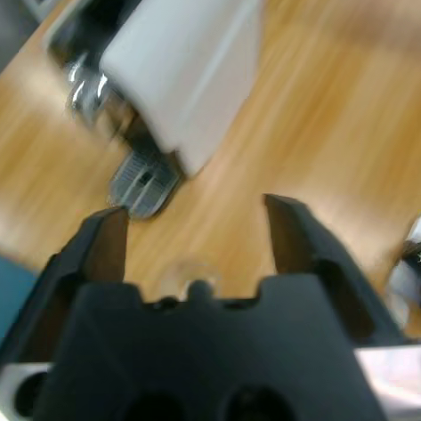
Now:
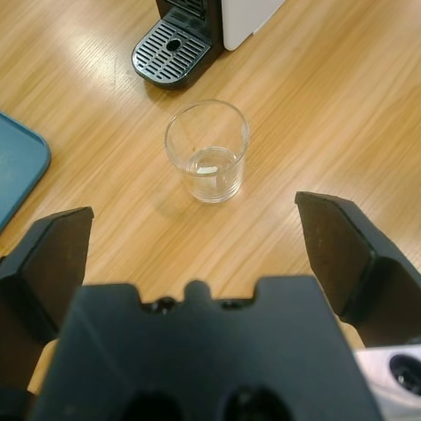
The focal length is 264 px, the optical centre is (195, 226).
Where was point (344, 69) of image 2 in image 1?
[295, 180]
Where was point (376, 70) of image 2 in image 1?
[322, 177]
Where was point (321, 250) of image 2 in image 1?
on the gripper
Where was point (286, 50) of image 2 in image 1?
[242, 165]
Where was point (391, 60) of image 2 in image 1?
[333, 166]
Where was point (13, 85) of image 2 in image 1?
out of view
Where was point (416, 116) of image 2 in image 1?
[361, 217]
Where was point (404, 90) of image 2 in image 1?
[348, 194]
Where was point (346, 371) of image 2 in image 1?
on the gripper
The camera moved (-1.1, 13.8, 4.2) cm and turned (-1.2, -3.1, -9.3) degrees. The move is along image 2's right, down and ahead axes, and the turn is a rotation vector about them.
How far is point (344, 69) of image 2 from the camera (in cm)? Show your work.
In image 1: (295, 180)
Lens distortion: small
With the camera's turn undone = (295, 180) rotated by (1.2, 3.1, 9.3) degrees = (319, 192)
Shift in y = 192 - 69 = 123 px
Pixels from centre = 192 - 226 = -34 px
Depth = (focal length * move down - pixels from centre * move ahead) / shift = (264 * 13.8 - (-34) * 4.2) / 123 = (3643.2 - (-142.8)) / 123 = 3786 / 123 = 30.8 cm
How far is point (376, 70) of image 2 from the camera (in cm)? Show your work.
In image 1: (322, 177)
Lens distortion: small
With the camera's turn undone = (322, 177) rotated by (1.2, 3.1, 9.3) degrees = (347, 193)
Shift in y = 193 - 70 = 123 px
Pixels from centre = 193 - 226 = -33 px
Depth = (focal length * move down - pixels from centre * move ahead) / shift = (264 * 13.8 - (-33) * 4.2) / 123 = (3643.2 - (-138.6)) / 123 = 3781.8 / 123 = 30.7 cm
